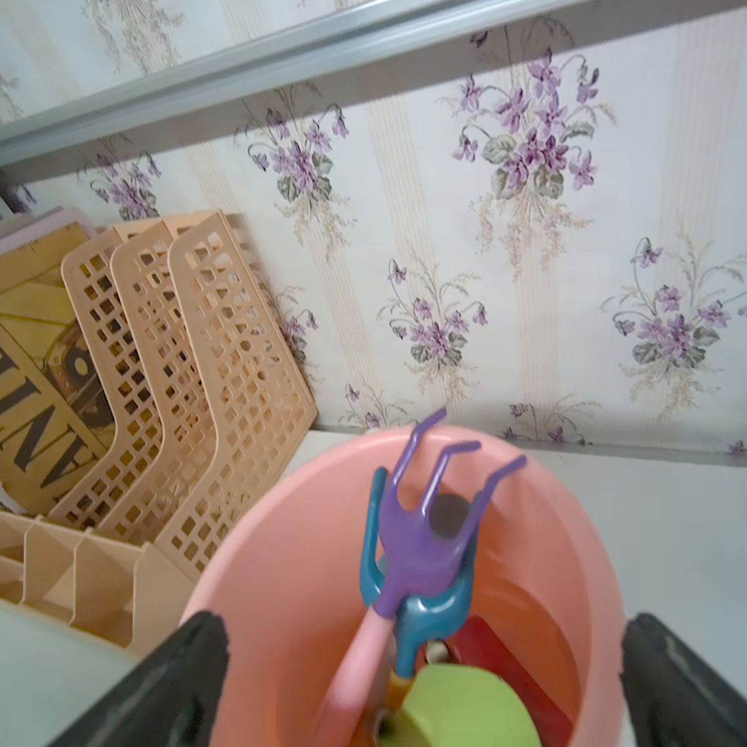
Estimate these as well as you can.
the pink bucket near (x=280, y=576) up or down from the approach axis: Down.
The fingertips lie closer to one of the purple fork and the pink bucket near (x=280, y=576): the purple fork.
